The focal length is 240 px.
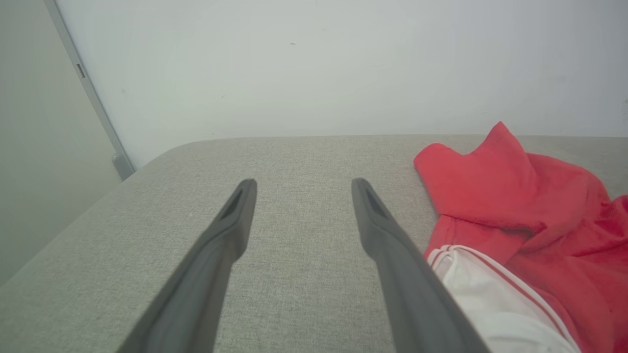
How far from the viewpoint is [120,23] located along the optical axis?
585 mm

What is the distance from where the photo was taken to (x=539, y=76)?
1.815 ft

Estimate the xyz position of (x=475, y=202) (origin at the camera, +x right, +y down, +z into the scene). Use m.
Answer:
(0.173, 0.035, 0.248)

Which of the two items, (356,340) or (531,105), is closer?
(356,340)

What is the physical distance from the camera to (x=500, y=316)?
137 millimetres

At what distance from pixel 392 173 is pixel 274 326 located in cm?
24.0

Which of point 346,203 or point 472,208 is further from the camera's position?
point 346,203

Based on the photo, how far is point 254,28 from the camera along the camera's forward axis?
0.568 meters

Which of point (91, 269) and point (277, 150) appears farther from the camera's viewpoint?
point (277, 150)

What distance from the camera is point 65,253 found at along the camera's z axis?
0.267 metres

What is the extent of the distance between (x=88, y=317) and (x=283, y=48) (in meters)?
0.593

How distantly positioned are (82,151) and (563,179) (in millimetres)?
1038

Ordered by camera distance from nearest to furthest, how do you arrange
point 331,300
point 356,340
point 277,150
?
1. point 356,340
2. point 331,300
3. point 277,150

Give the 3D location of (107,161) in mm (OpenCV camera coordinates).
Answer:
(-660, -25, 750)

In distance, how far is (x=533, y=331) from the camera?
123mm

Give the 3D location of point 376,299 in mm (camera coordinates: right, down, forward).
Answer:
(53, 107, 193)

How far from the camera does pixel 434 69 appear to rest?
574 millimetres

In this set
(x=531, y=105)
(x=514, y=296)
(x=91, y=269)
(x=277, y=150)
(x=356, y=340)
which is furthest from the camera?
(x=531, y=105)

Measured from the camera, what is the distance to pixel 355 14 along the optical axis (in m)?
0.532

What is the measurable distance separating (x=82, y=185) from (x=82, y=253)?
0.586 m

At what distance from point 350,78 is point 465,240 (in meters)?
0.501

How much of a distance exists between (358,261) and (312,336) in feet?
0.247

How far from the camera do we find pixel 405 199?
0.288 metres
